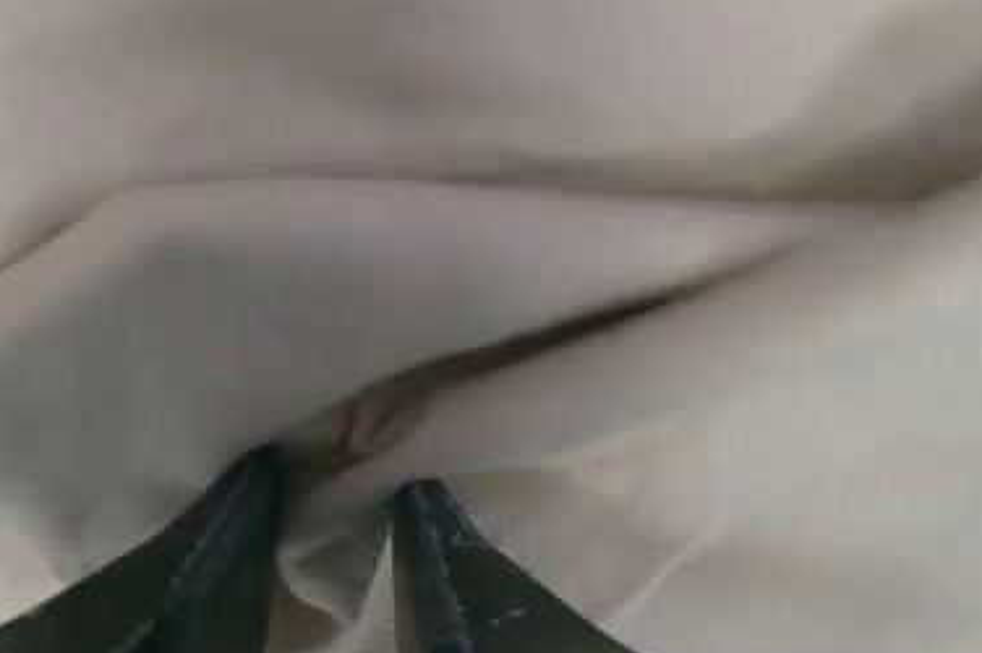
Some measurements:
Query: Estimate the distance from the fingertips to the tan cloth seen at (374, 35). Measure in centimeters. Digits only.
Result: 6.2
